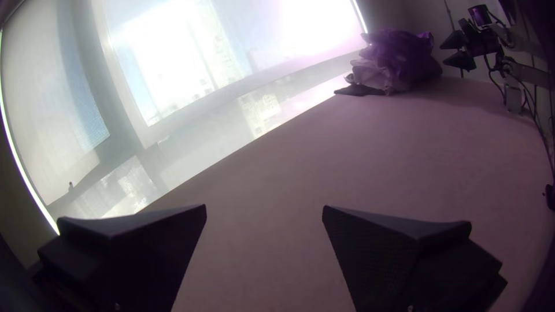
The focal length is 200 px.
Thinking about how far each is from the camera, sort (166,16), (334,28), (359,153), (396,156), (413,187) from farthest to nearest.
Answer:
(334,28) → (166,16) → (359,153) → (396,156) → (413,187)

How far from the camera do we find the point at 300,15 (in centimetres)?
71.7

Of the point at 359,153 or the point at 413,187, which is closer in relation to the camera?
the point at 413,187

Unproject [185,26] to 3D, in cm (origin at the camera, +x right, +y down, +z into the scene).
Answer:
(-26.4, -45.3, 53.1)

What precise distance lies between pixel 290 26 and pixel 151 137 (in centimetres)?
70.1

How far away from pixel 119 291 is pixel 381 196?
0.25m

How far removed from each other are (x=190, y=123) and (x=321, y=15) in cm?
81.2

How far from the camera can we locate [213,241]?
24.9 cm

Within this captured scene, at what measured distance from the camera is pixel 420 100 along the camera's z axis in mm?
373

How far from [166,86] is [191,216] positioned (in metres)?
0.60

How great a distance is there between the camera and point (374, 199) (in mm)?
208

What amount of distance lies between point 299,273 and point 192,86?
2.024 ft

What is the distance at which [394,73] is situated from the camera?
488 millimetres

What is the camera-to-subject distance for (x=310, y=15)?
74.1 cm

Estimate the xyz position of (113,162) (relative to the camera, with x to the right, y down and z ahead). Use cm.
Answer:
(-48.9, 0.9, 51.4)

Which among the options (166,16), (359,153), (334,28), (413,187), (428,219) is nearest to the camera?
(428,219)

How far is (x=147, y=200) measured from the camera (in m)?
0.59

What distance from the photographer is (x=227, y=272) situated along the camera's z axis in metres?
0.20

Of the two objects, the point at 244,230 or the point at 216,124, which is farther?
the point at 216,124

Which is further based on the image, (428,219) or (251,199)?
(251,199)

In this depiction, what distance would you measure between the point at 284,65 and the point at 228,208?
643 millimetres

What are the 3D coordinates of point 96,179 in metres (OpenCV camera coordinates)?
(-0.557, 0.065, 0.489)

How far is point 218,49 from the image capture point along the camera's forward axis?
60.7 centimetres
